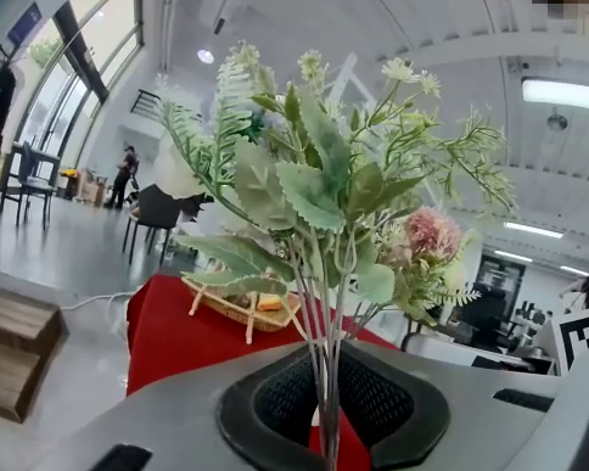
[INFO] farther from viewpoint the point at (170,308) vs the point at (170,217): the point at (170,217)
[INFO] the point at (161,214) camera range: 60.5 inches
[INFO] distance the point at (161,214) to the point at (170,217): 3.8 inches
